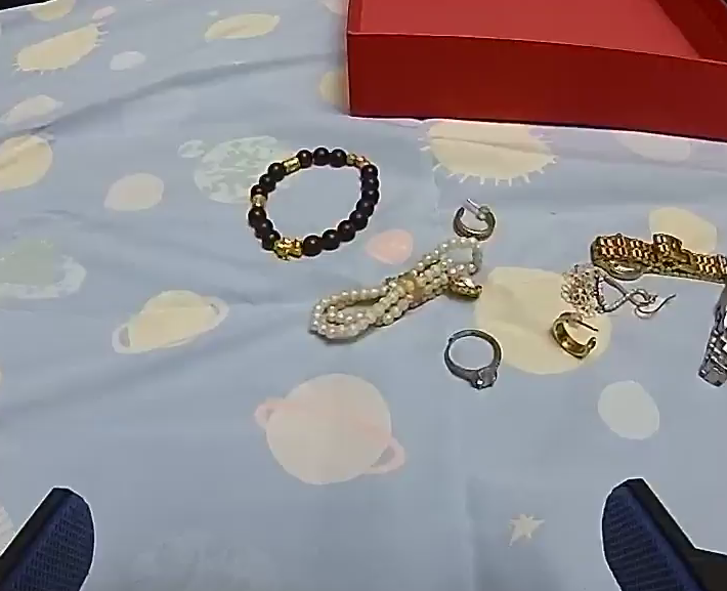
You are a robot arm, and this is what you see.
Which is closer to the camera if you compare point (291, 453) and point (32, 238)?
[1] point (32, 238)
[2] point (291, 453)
2
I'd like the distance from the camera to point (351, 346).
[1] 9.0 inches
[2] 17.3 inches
1
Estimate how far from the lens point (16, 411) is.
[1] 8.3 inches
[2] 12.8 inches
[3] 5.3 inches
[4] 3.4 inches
1
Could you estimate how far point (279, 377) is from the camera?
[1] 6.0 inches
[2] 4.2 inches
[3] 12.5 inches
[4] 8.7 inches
4
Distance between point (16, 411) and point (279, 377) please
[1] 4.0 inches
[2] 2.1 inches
1
